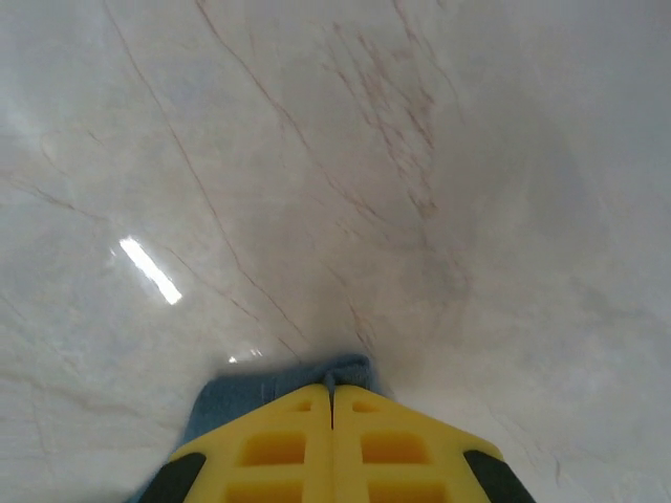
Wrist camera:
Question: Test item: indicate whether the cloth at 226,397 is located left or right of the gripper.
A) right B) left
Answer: B

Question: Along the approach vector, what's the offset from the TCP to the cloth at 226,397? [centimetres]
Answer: 0.6 centimetres

